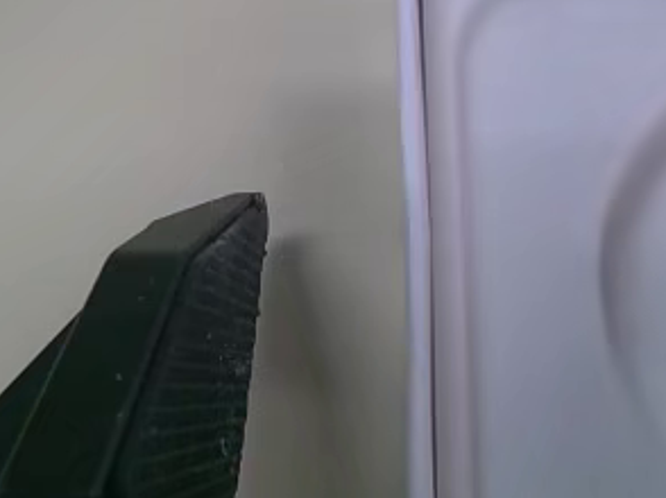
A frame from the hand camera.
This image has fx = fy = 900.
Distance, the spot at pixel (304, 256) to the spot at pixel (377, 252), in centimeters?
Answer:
0.9
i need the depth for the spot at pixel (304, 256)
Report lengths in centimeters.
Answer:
11.2
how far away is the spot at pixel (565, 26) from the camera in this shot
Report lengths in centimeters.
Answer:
11.8
